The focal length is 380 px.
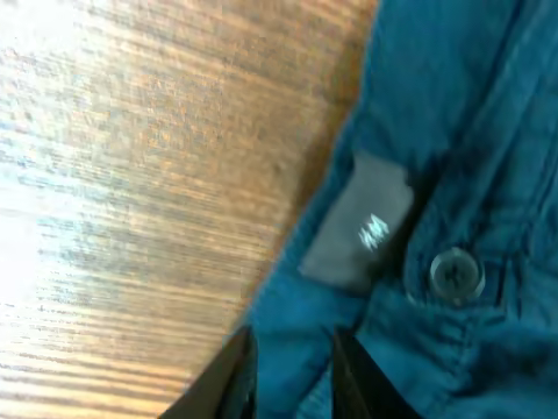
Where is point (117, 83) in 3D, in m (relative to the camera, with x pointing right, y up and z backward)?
(-0.039, 0.031, -0.094)

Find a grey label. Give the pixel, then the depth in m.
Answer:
(360, 221), 0.116 m

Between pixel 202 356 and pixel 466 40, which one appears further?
pixel 202 356

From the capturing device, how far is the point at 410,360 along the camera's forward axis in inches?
5.41

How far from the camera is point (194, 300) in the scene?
0.397 ft

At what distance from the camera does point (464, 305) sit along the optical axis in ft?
0.430

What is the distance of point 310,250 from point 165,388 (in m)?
0.071

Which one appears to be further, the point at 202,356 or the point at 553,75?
the point at 202,356

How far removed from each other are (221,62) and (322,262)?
6.6cm

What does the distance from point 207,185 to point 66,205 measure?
37mm

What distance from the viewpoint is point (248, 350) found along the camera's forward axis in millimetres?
81

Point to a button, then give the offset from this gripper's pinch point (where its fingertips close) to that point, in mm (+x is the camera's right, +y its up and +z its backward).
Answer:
[456, 274], offset (57, 12, -31)

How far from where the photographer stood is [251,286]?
0.401ft

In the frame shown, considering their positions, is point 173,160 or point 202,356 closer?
point 173,160

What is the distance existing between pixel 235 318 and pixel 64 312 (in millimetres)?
51

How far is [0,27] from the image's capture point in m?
0.086

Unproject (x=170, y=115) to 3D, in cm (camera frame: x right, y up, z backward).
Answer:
(-2.8, 2.4, -9.9)

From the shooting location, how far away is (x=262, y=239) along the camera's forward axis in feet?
0.381

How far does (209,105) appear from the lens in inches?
3.90
